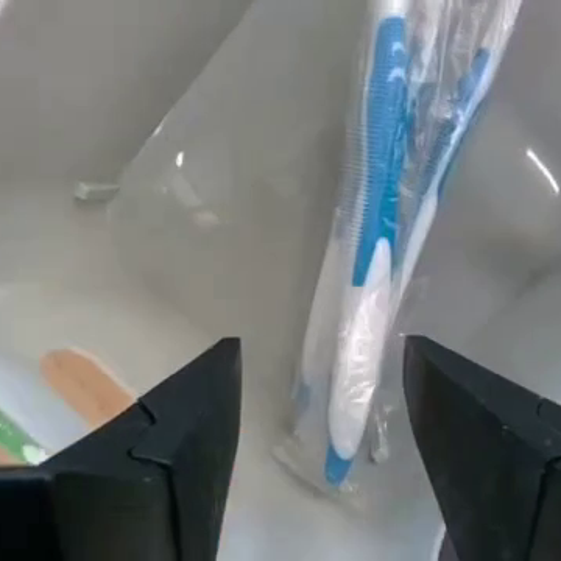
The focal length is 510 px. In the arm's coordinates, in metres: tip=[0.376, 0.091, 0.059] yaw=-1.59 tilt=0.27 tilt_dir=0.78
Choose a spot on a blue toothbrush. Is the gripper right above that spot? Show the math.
Blue toothbrush: pixel (370, 251)
Spot straight below the gripper: (344, 332)
Error right in the image ≈ 0.006 m
Error up in the image ≈ 0.022 m
Image right, in the arm's axes = (cos(yaw), sin(yaw)) = (cos(-1.59), sin(-1.59)) = (-0.019, -1.000)
Image up, in the arm's axes = (-sin(yaw), cos(yaw)) = (1.000, -0.019)
Move = error right · image right + error up · image up = 0.006 · (-0.019, -1.000) + 0.022 · (1.000, -0.019) = (0.022, -0.006) m
Target = tip + move = (0.376, 0.091) + (0.022, -0.006) = (0.398, 0.085) m
Length of the move = √(0.022² + (-0.006)²) = 0.023 m
Lined up (within 0.02 m)? 0.023 ≥ 0.02, so no
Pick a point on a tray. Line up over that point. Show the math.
Tray: pixel (25, 187)
Spot straight below the gripper: (344, 332)
Error right in the image ≈ -0.082 m
Error up in the image ≈ 0.037 m
Image right, in the arm's axes = (cos(yaw), sin(yaw)) = (cos(-1.59), sin(-1.59)) = (-0.019, -1.000)
Image up, in the arm's axes = (-sin(yaw), cos(yaw)) = (1.000, -0.019)
Move = error right · image right + error up · image up = -0.082 · (-0.019, -1.000) + 0.037 · (1.000, -0.019) = (0.039, 0.081) m
Target = tip + move = (0.376, 0.091) + (0.039, 0.081) = (0.415, 0.172) m
Length of the move = √(0.039² + 0.081²) = 0.090 m
Already lined up (within 0.02 m)? 0.090 ≥ 0.02, so no
